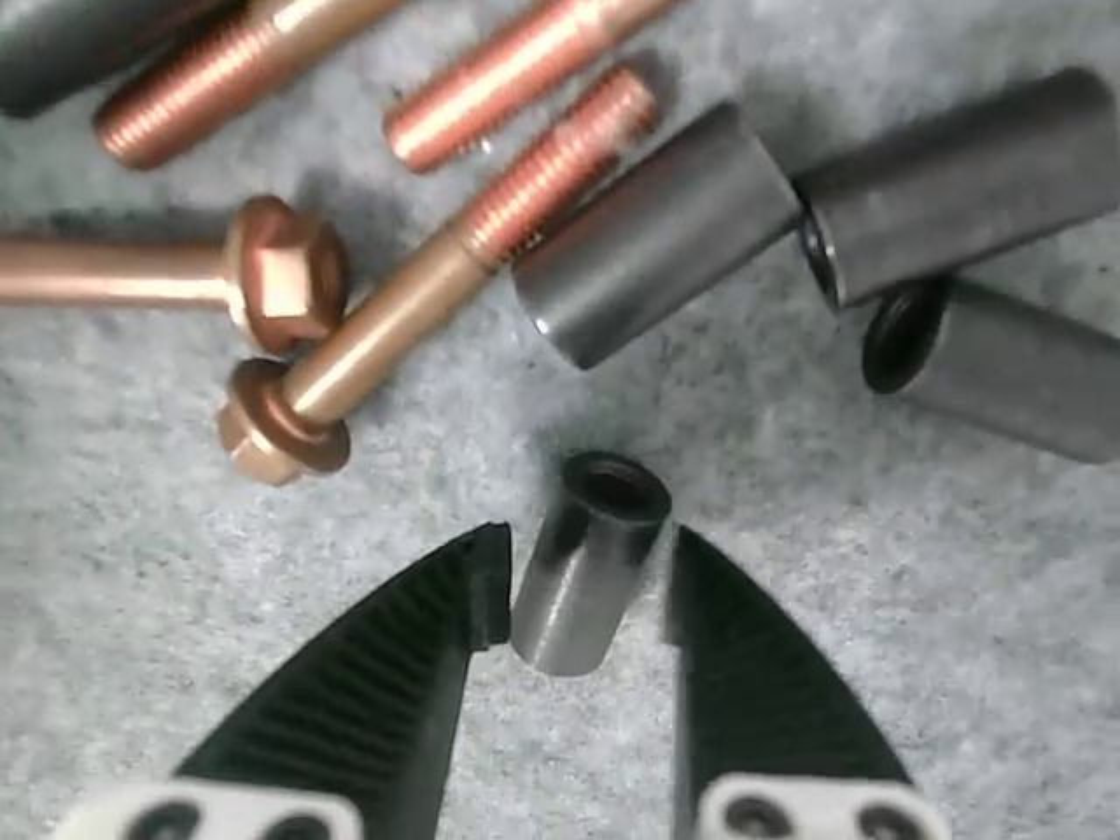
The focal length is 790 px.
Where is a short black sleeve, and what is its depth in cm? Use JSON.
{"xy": [587, 564], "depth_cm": 11.5}
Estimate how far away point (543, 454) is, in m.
0.129
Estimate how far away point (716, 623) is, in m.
0.104
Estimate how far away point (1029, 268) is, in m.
0.112
